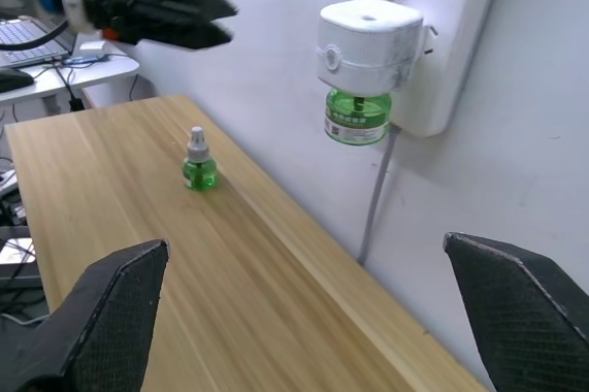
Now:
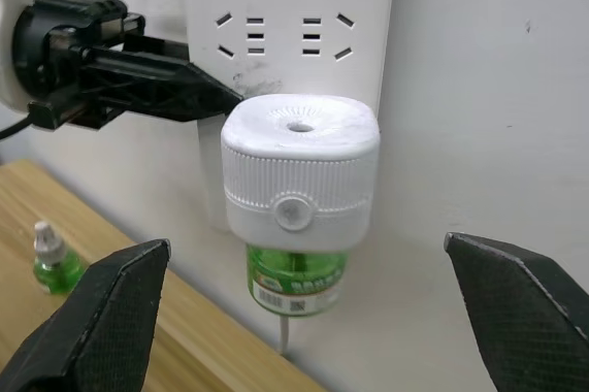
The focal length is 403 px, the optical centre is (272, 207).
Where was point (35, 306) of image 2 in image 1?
[178, 193]
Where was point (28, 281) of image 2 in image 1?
[174, 176]
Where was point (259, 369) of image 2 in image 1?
[347, 278]
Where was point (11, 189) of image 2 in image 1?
[169, 112]
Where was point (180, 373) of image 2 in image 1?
[281, 264]
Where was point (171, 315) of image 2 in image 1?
[281, 222]
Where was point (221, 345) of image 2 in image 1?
[318, 253]
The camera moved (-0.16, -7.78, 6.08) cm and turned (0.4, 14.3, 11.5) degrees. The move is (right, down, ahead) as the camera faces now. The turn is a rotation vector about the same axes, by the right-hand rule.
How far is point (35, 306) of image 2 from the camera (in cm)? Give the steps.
Match in image 1: (178, 193)
Lens distortion: small
Without the rotation = (178, 193) rotated by (-0.4, -14.3, -11.5) degrees = (63, 226)
Shift in y = 226 − 306 = -80 px
Pixels from centre = 226 − 207 = 19 px
Depth = (focal length × move down − pixels from centre × move ahead) ÷ shift = (403 × (-7.78) − 19 × 6.08) ÷ (-80) = (-3135.34 − 115.52) ÷ (-80) = -3250.86 ÷ (-80) = 40.6 cm
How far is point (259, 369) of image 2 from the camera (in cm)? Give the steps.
Match in image 1: (347, 278)
Lens distortion: small
Without the rotation = (347, 278) rotated by (-0.4, -14.3, -11.5) degrees = (259, 273)
Shift in y = 273 − 369 = -96 px
Pixels from centre = 273 − 207 = 66 px
Depth = (focal length × move down − pixels from centre × move ahead) ÷ shift = (403 × (-7.78) − 66 × 6.08) ÷ (-96) = (-3135.34 − 401.28) ÷ (-96) = -3536.62 ÷ (-96) = 36.8 cm
